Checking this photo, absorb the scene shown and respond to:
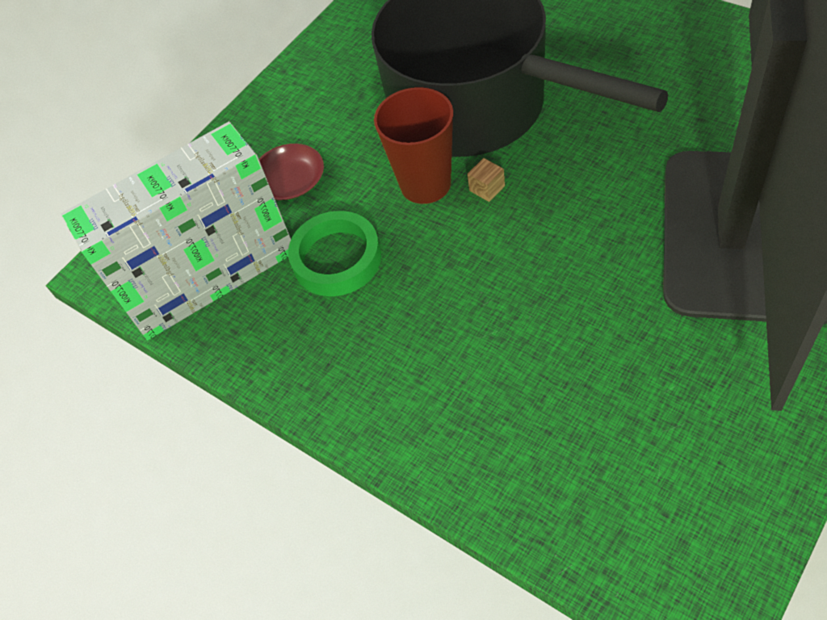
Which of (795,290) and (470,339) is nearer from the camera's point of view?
(795,290)

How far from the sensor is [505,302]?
3.026 feet

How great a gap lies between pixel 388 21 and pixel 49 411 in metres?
1.224

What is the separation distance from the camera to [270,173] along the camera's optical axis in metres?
1.064

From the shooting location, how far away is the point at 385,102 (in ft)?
3.130

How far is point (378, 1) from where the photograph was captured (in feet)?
4.019

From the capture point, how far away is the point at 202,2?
2.564 meters

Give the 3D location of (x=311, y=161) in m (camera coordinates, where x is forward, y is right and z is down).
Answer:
(1.061, -0.124, -0.180)

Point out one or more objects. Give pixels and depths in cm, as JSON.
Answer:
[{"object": "box", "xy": [182, 230], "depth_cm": 87.6}, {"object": "monitor", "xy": [770, 175], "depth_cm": 80.4}]

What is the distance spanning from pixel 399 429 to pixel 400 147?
0.295 m

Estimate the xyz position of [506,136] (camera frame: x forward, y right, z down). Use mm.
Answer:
(1031, 110, -204)

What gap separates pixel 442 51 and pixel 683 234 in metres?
0.418

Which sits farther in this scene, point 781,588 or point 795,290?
point 781,588

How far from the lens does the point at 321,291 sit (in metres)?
0.952

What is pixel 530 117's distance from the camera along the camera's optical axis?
40.91 inches

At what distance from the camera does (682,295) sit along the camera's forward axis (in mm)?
887

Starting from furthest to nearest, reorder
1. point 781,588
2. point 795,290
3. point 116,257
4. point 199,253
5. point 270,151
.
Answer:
point 270,151
point 199,253
point 116,257
point 781,588
point 795,290

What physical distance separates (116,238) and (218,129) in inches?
6.02
